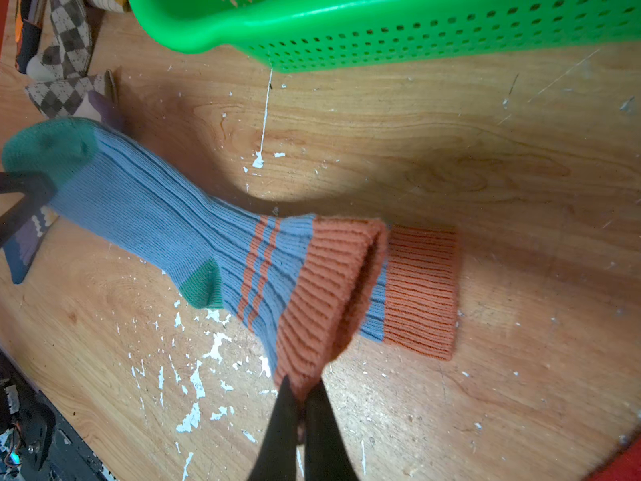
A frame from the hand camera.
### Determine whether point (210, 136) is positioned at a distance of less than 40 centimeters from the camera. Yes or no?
yes

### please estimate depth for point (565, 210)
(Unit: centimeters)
Estimated at 15.5 centimeters.

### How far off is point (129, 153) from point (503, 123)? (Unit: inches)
Just about 10.4 inches.

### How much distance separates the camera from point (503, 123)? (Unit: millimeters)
The depth is 165 millimeters.

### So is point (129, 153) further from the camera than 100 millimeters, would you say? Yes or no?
yes

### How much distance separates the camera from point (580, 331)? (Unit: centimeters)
The depth is 15.2 centimeters.

